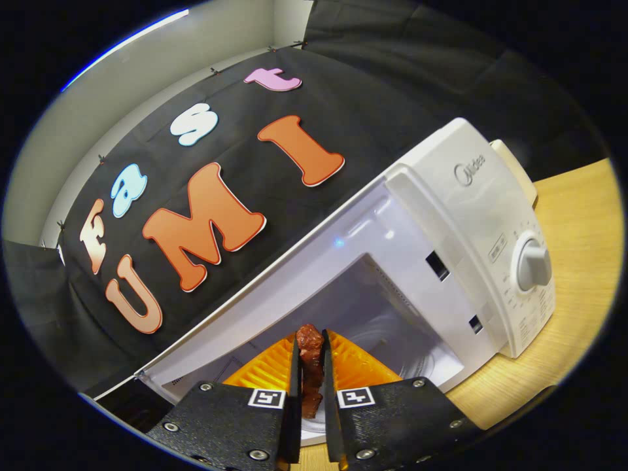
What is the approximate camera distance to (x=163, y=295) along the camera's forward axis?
0.504 meters

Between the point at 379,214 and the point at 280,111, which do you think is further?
the point at 280,111

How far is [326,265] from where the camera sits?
0.107 m

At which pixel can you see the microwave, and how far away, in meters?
(477, 222), 0.089 meters

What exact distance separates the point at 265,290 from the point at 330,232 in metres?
0.050

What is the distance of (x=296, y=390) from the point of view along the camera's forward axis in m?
0.064

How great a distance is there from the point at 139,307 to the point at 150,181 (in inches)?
19.73

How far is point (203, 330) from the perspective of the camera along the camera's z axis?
0.343 feet

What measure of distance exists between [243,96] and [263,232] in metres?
0.605

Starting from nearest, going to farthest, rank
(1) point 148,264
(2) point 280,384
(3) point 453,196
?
(2) point 280,384, (3) point 453,196, (1) point 148,264

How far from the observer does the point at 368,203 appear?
109 mm

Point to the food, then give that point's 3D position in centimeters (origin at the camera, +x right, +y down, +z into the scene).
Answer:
(309, 366), at (-0.2, 8.3, 9.5)

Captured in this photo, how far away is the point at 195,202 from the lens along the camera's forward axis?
21.09 inches

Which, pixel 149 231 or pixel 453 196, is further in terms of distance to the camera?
pixel 149 231

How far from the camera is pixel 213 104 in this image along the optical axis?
57.7 centimetres

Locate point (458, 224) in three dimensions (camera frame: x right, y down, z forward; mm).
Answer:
(77, -7, 91)

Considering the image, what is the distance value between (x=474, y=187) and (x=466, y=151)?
0.025 m

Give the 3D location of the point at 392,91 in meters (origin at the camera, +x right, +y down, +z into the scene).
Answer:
(0.318, -0.657, 0.592)

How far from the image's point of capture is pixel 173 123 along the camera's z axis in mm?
566
